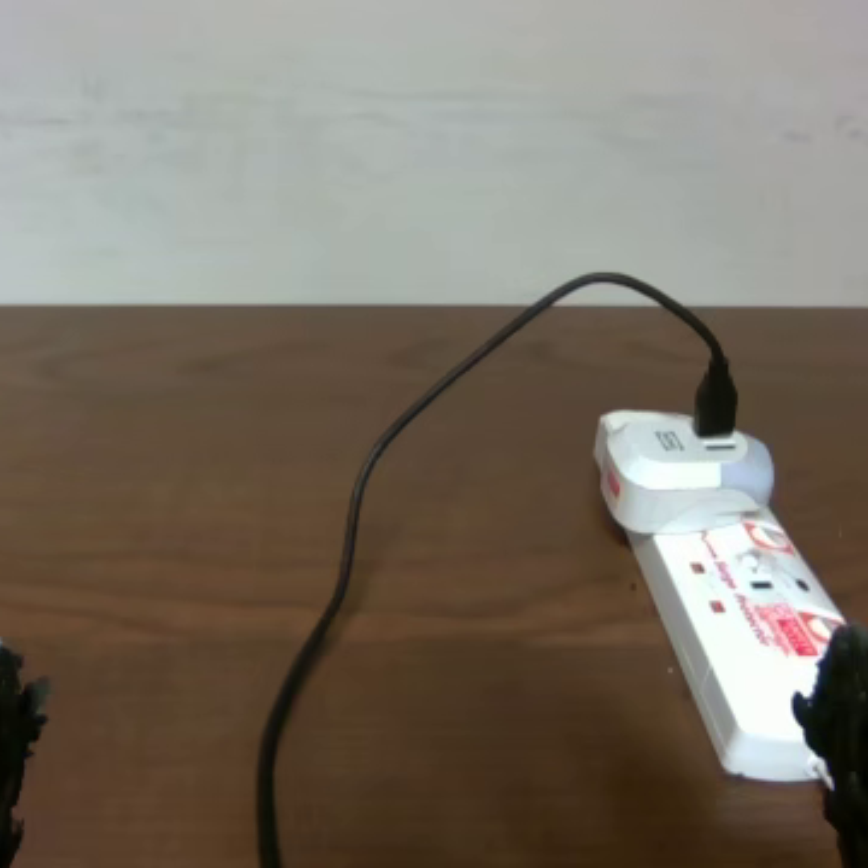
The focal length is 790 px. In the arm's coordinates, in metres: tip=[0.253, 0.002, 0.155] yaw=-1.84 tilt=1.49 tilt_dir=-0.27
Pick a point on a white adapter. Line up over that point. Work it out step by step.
White adapter: at (748, 611)
Spot straight below the gripper: below the picture
Error right in the picture ≈ 0.132 m
Error up in the picture ≈ 0.161 m
Picture right, in the arm's axes = (cos(yaw), sin(yaw)) = (cos(-1.84), sin(-1.84)) = (-0.266, -0.964)
Picture up, in the arm's axes = (-sin(yaw), cos(yaw)) = (0.964, -0.266)
Move = error right × picture right + error up × picture up = 0.132 × (-0.266, -0.964) + 0.161 × (0.964, -0.266) = (0.120, -0.170) m
Target = tip + move = (0.253, 0.002) + (0.120, -0.170) = (0.373, -0.168) m
Length of the move = √(0.120² + (-0.170)²) = 0.208 m
Lined up before moving (within 0.02 m)? 0.208 ≥ 0.02, so no
